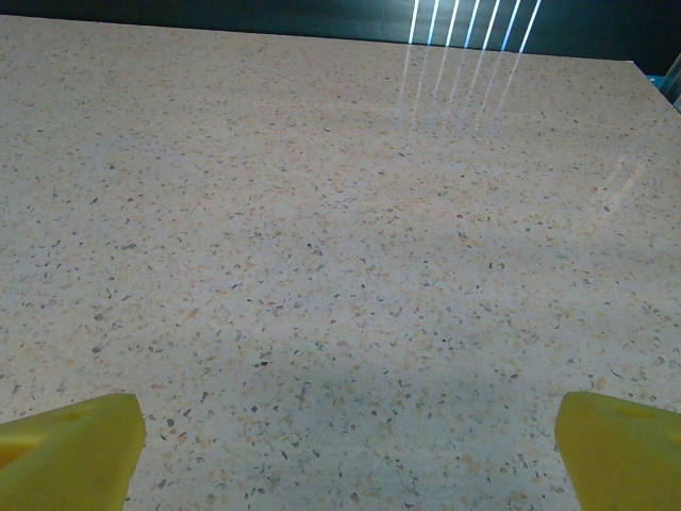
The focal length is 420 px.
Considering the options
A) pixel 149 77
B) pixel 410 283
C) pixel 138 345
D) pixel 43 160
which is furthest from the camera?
pixel 149 77

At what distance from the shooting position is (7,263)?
0.21 meters

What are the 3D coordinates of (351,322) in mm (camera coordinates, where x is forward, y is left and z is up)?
(200, -5, -30)

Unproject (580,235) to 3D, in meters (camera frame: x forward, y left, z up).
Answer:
(0.247, -0.142, 0.014)

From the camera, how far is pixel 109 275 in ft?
0.69

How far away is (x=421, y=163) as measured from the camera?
0.931 ft

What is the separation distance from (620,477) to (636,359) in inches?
5.97

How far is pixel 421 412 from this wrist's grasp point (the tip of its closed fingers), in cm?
9.1

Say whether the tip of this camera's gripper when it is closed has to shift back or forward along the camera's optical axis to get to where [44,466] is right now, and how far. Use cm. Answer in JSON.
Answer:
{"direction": "back", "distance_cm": 2.7}

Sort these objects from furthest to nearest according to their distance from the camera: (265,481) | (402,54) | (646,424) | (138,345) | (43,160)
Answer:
(402,54)
(43,160)
(138,345)
(265,481)
(646,424)

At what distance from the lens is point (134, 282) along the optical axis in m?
0.21

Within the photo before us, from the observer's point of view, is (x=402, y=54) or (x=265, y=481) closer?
(x=265, y=481)

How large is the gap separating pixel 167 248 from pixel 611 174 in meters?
0.29

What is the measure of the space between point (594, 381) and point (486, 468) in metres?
0.07

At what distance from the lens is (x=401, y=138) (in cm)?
30.1

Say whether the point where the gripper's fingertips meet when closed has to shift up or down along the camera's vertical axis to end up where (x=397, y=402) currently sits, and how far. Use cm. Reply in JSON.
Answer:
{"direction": "down", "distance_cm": 2.6}

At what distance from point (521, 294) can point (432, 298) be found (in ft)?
0.16

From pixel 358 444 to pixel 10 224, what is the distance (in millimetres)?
220

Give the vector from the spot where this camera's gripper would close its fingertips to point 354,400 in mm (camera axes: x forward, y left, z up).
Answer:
(82, -4, -25)

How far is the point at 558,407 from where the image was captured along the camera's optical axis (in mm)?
178

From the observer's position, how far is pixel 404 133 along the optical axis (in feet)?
1.00

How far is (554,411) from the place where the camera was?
0.581ft

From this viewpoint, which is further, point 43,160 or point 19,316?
point 43,160

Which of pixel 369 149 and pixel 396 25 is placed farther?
pixel 396 25

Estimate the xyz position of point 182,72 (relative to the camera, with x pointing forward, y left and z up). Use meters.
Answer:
(0.345, 0.133, 0.156)

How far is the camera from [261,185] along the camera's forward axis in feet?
0.85

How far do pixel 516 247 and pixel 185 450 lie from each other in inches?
7.72
